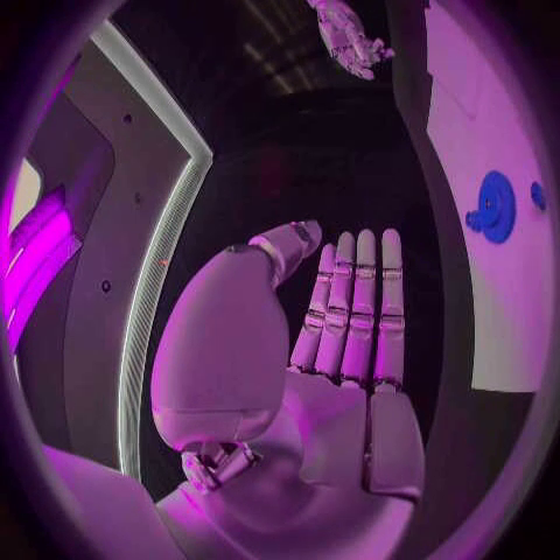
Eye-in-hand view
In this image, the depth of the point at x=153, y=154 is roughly 1.008 m.
